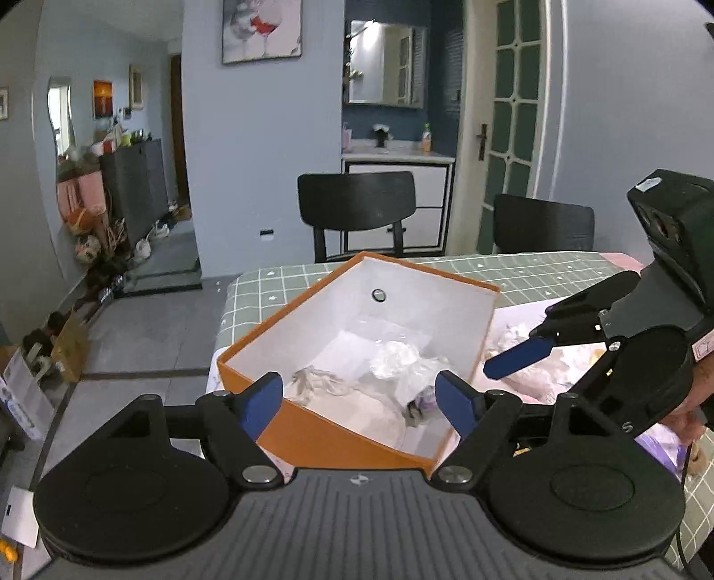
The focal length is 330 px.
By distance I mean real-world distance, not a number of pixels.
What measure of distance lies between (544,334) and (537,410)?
0.13 metres

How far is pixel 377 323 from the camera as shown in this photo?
0.52 meters

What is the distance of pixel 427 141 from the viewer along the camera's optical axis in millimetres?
2226

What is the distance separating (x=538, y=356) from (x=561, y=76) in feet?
4.91

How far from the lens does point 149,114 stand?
2.93 meters

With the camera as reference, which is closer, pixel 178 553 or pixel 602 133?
pixel 178 553

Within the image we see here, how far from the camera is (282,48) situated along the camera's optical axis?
1.38 meters

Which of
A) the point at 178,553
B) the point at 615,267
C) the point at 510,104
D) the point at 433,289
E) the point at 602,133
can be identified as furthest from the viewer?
the point at 510,104

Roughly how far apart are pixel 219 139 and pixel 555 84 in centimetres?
173.5

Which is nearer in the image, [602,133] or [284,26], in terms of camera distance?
[602,133]

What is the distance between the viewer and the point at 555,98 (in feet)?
3.53

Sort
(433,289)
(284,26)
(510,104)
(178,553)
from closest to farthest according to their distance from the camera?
(178,553) → (433,289) → (284,26) → (510,104)

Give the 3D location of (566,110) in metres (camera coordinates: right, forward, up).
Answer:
(0.907, 1.058, 0.810)

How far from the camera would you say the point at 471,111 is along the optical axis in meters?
1.78

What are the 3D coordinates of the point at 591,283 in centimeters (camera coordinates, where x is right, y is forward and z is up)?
(59.2, 68.7, 3.3)

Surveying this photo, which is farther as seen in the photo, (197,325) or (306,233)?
(306,233)

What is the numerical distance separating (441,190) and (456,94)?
69.0 centimetres

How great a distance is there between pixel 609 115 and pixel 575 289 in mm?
833

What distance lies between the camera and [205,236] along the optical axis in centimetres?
186.4

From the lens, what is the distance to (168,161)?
3.17 meters

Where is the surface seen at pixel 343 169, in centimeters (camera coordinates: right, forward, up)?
(-8.2, 191.8, 77.3)

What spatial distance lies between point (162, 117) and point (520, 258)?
4.13 m

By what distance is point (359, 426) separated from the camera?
0.34m
